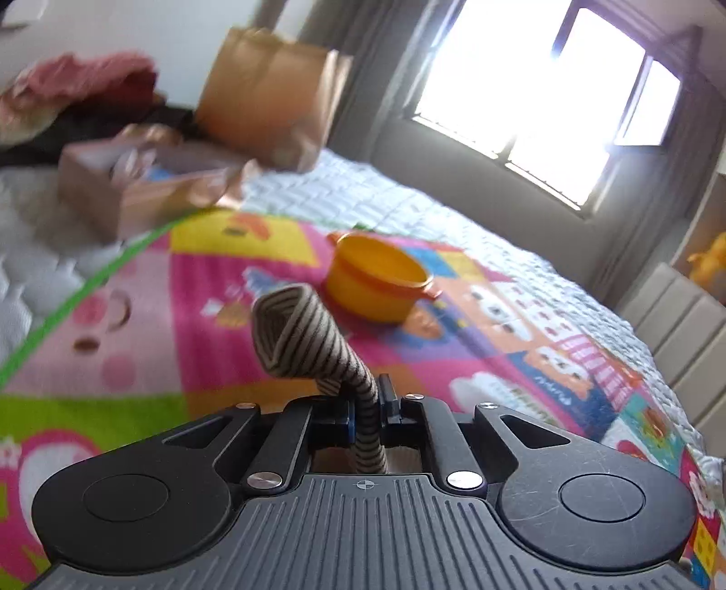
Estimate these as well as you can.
### What's the camera's distance to the spot at pixel [312, 197]?
(1) 0.991 metres
(2) 0.689 metres
2

### The spot at pixel [135, 60] and the spot at pixel [537, 71]: how much farther off is the second one?
(1) 1.034 metres
(2) 1.945 metres
1

### Between the spot at pixel [196, 438] and the spot at pixel [117, 140], which is further from where the shot was taken?
(1) the spot at pixel [117, 140]
(2) the spot at pixel [196, 438]
1

### what depth is the spot at pixel [117, 231] at
(1) 1.406 metres
(2) 0.303 metres
(3) 0.843 metres
(4) 0.506 metres
2

### Let me know the depth of the spot at pixel [185, 273].
(1) 0.148 metres
(2) 0.307 metres
2

### How long would a straight line from the spot at pixel [196, 438] to the spot at pixel [135, 60] be?
(1) 0.941 metres
(2) 1.841 metres
1

### What is the Euclidean distance between the spot at pixel [185, 273] and the spot at pixel [312, 197]?
(1) 0.832 metres
(2) 0.432 metres
2

